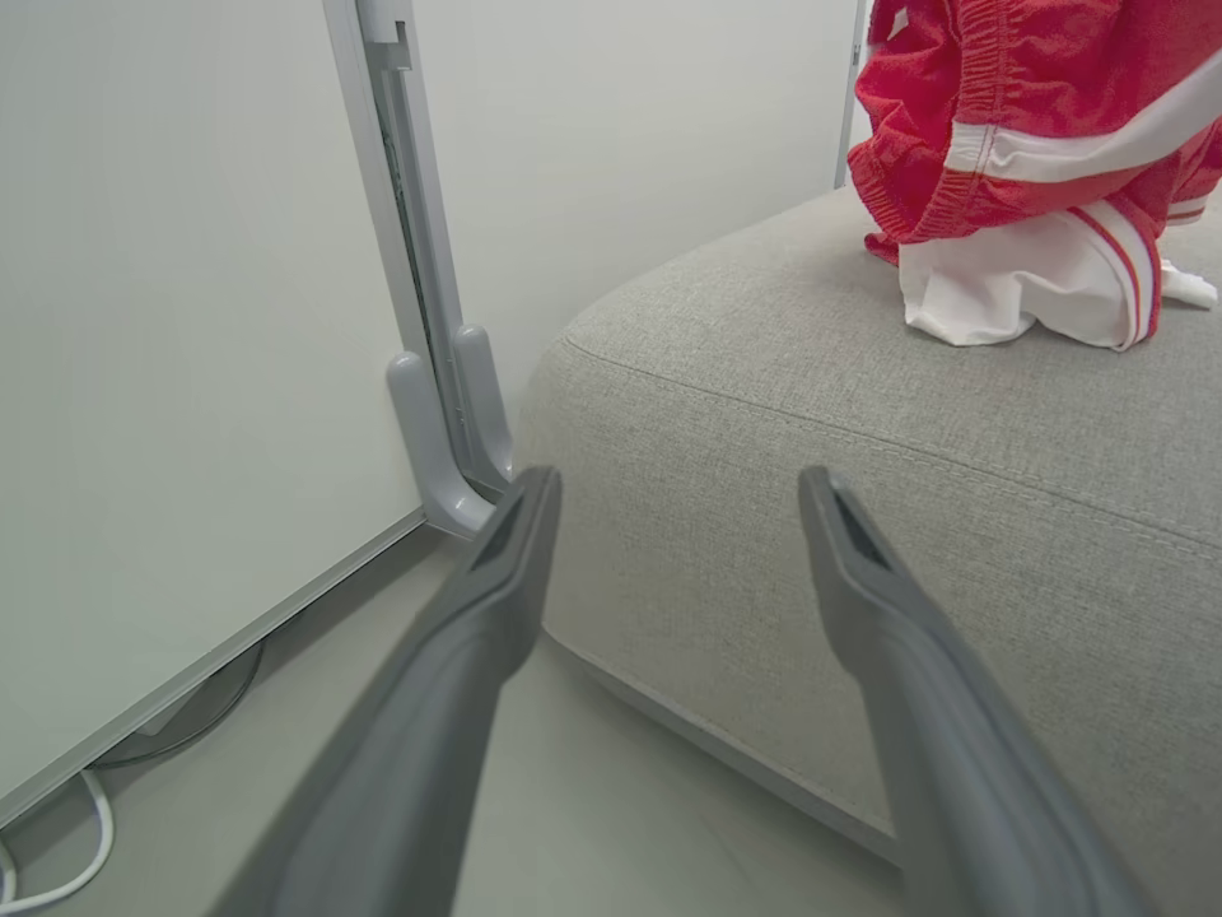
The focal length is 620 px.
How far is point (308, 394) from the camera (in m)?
0.502
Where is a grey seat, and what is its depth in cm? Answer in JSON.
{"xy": [1194, 517], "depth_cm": 22.6}
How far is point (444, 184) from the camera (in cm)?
56.4
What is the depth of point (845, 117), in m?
1.325
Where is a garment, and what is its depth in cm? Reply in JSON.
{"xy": [1048, 103], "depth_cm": 25.4}
